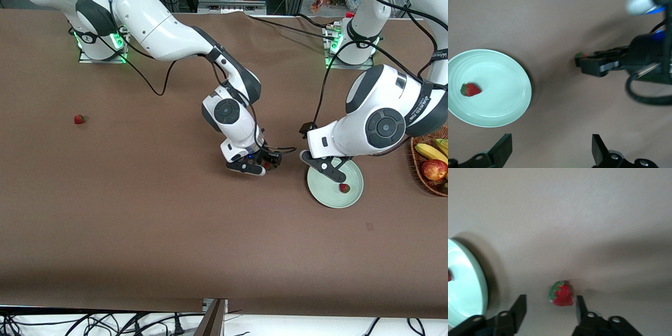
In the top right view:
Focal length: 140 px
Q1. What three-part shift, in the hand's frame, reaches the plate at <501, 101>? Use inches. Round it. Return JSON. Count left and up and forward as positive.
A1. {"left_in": 6, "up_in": 0, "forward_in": 7}

